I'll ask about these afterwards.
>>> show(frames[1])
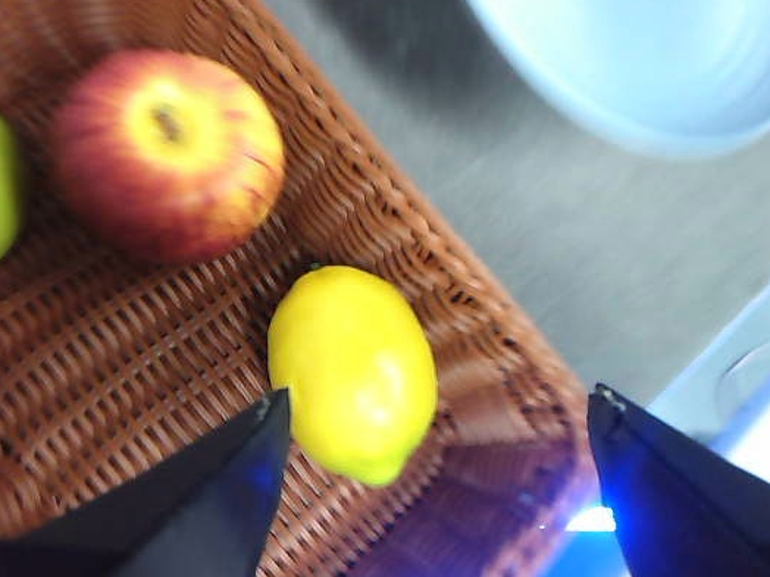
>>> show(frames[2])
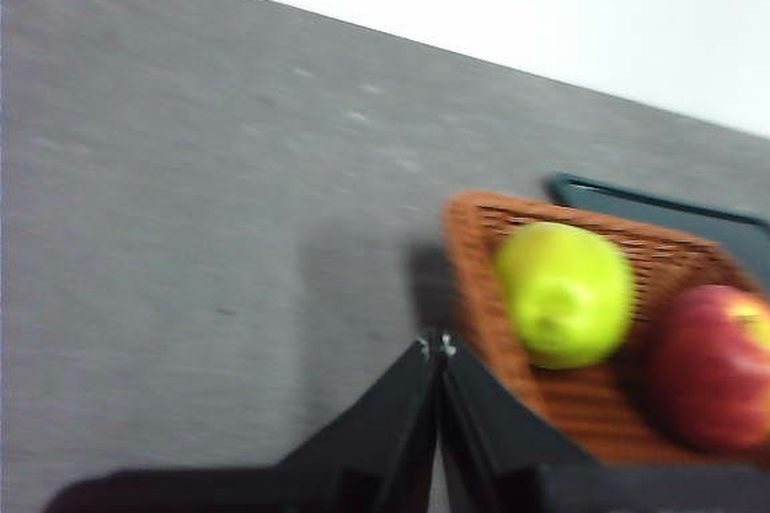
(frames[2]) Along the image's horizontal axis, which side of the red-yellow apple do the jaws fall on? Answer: left
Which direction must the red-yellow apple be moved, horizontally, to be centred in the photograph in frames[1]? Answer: right
